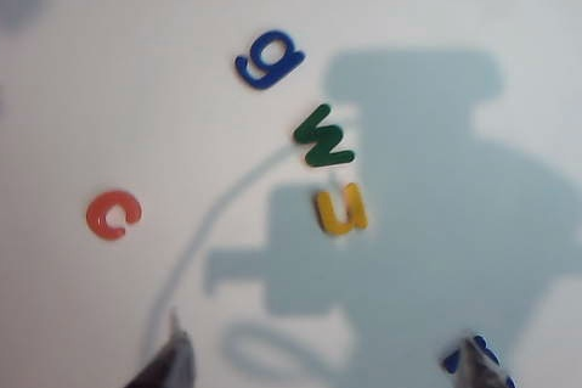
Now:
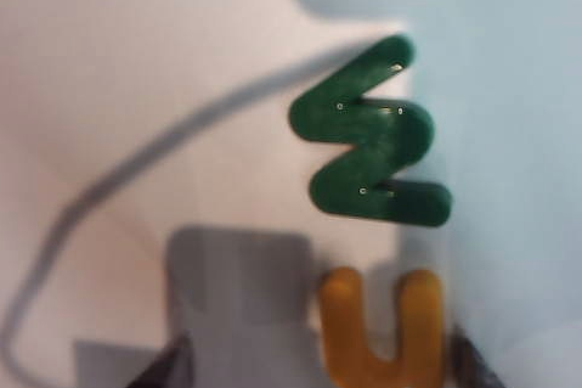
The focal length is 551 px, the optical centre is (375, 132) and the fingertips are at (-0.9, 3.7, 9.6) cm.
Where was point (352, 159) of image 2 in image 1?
[317, 147]
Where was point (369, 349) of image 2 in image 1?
[337, 219]
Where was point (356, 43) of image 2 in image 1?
[310, 109]
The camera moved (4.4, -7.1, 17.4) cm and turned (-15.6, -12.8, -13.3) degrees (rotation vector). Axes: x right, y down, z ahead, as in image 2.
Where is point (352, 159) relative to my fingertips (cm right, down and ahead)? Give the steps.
Match in image 1: (317, 147)
Lens distortion: small
Without the rotation = (317, 147) rotated by (15.6, 12.8, 13.3) degrees = (456, -5)
Disparity in y = -5 − 159 = -164 px
Pixels from centre = -5 − 132 = -137 px
Depth = (focal length × move down − pixels from centre × move ahead) / disparity = (551 × (-7.1) − (-137) × 17.4) / (-164) = (-3912.1 − (-2383.8)) / (-164) = -1528.3 / (-164) = 9.3 cm
Right of the camera = (x − centre x) × depth / focal length = (352 − 375) × 9.3 / 551 = -0.4 cm
Down from the camera = (y − centre y) × depth / focal length = (159 − 132) × 9.3 / 551 = 0.5 cm
From the fingertips = (right, down, depth) − fingertips = (-0.4, 0.5, 9.3) − (-0.9, 3.7, 9.6) = (0.5, -3.2, -0.3) cm
Would the fingertips close on that exact spot? no
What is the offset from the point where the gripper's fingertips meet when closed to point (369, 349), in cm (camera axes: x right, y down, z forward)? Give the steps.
Match in image 1: (337, 219)
Lens distortion: small
Without the rotation = (337, 219) rotated by (15.6, 12.8, 13.3) degrees = (459, 72)
Disparity in y = 72 − 349 = -277 px
Pixels from centre = 72 − 132 = -60 px
Depth = (focal length × move down − pixels from centre × move ahead) / disparity = (551 × (-7.1) − (-60) × 17.4) / (-277) = (-3912.1 − (-1044)) / (-277) = -2868.1 / (-277) = 10.4 cm
Right of the camera = (x − centre x) × depth / focal length = (369 − 375) × 10.4 / 551 = -0.1 cm
Down from the camera = (y − centre y) × depth / focal length = (349 − 132) × 10.4 / 551 = 4.1 cm
From the fingertips = (right, down, depth) − fingertips = (-0.1, 4.1, 10.4) − (-0.9, 3.7, 9.6) = (0.8, 0.4, 0.8) cm
Would the fingertips close on that exact spot? maybe
